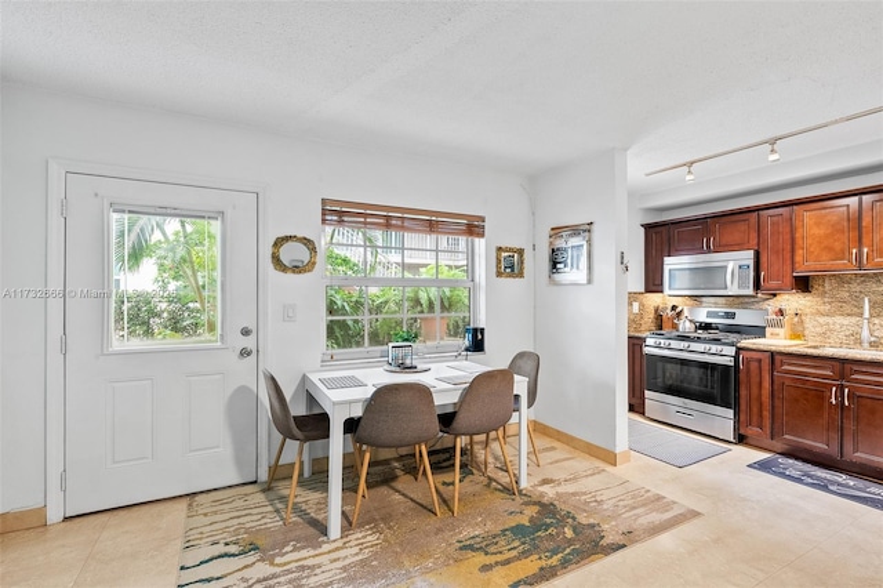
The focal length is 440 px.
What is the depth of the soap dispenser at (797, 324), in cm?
403.9
